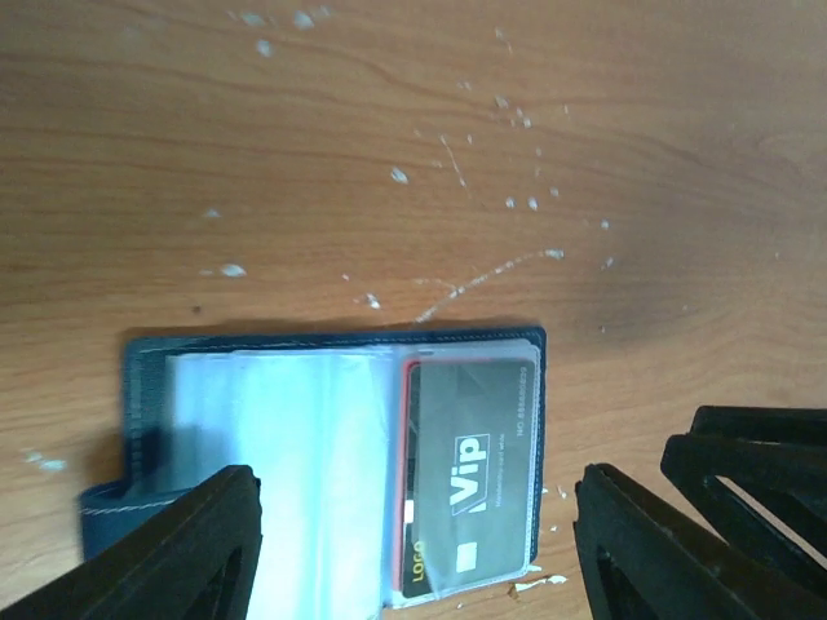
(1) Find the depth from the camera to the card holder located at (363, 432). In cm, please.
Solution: 17.1 cm
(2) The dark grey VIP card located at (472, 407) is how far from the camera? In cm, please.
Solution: 18.7 cm
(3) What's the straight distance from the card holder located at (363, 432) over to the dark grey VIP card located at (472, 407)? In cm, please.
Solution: 4.2 cm
